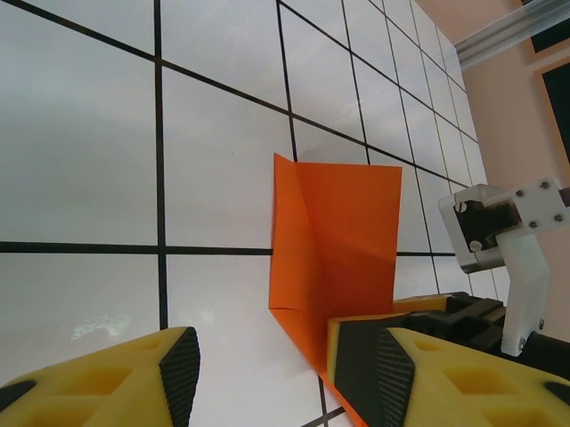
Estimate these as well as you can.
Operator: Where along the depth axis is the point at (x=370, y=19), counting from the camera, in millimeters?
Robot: 399 millimeters.
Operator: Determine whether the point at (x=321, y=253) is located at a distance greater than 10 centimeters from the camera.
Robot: Yes.
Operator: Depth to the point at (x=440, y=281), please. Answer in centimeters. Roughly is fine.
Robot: 37 centimeters.
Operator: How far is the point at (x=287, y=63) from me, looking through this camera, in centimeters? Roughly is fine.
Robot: 26 centimeters.
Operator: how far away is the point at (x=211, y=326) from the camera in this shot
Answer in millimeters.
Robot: 170 millimeters.
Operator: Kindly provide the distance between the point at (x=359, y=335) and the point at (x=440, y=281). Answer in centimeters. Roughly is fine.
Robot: 23 centimeters.
